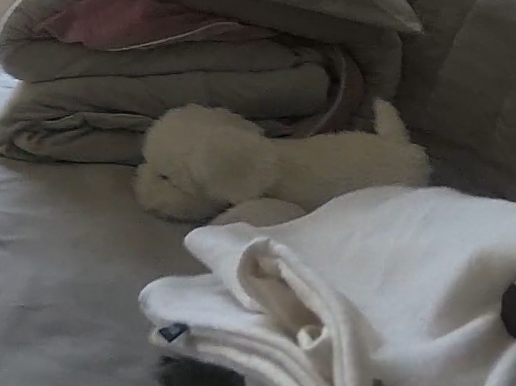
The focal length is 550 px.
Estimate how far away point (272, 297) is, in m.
0.168
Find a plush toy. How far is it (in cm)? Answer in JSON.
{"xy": [219, 168], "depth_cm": 45.9}
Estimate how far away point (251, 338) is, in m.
0.162
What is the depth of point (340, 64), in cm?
68.9
